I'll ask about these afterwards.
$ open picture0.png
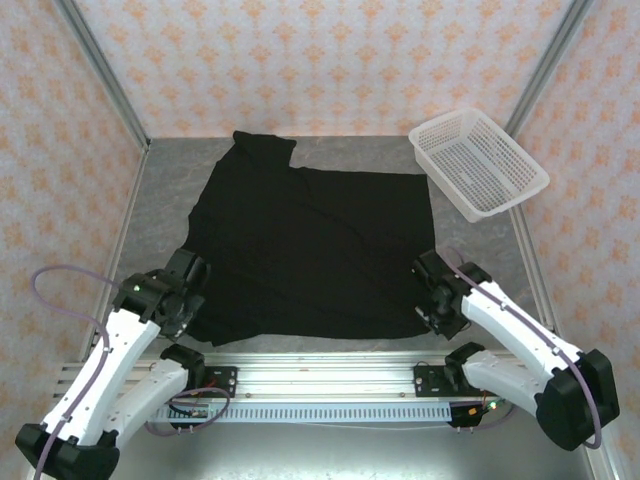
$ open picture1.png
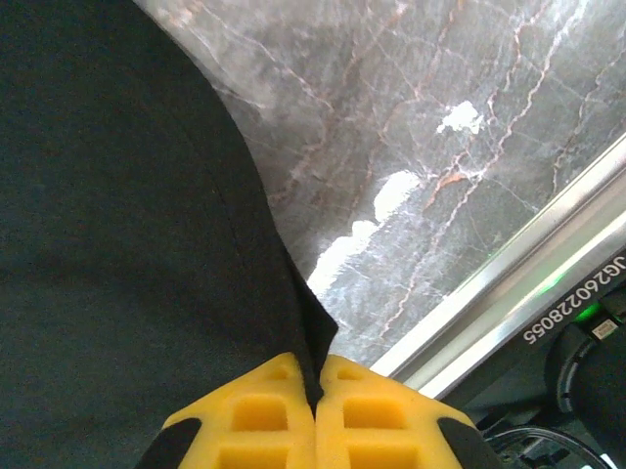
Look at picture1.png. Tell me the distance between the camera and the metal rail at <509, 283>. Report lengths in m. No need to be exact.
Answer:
about 0.14 m
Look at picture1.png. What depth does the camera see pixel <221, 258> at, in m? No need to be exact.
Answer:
about 0.13 m
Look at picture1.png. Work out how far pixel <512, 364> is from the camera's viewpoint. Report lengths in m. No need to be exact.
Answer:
about 0.15 m
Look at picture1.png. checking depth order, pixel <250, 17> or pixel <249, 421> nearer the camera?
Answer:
pixel <249, 421>
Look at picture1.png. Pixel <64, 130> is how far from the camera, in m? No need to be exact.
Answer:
about 0.11 m
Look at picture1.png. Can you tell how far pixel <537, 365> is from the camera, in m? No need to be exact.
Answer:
about 0.15 m
